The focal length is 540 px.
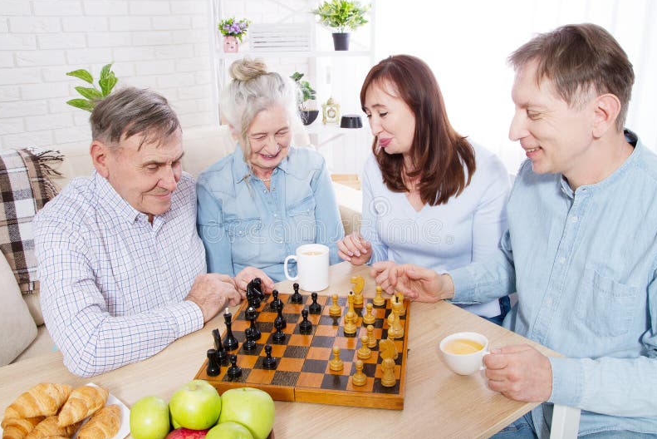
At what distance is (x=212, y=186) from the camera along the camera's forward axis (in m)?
1.97

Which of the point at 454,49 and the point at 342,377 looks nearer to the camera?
the point at 342,377

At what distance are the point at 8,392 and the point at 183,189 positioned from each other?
869mm

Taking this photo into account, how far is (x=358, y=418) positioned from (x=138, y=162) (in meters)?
0.91

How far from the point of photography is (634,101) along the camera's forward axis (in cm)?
234

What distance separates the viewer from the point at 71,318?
1.24 m

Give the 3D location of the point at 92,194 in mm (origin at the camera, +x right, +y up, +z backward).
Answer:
(-660, 71, -1498)

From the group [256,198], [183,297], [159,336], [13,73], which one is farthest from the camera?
[13,73]

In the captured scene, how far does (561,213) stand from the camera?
54.2 inches

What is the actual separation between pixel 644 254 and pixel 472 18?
230cm

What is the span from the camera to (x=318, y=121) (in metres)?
3.66

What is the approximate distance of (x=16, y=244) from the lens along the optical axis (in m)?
1.98

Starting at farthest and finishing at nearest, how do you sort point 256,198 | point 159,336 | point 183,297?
1. point 256,198
2. point 183,297
3. point 159,336

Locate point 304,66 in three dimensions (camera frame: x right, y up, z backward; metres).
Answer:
(-0.20, 1.28, -4.49)

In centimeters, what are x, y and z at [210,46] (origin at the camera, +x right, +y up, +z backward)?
(-78, 115, -354)

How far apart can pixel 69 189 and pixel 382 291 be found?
3.03 ft

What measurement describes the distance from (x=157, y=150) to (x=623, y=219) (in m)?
1.19

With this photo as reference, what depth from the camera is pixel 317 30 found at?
4500mm

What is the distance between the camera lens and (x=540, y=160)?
1.32m

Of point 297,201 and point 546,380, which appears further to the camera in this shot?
point 297,201

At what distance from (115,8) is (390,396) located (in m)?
3.23

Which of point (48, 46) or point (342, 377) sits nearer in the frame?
point (342, 377)

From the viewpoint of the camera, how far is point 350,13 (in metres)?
3.42
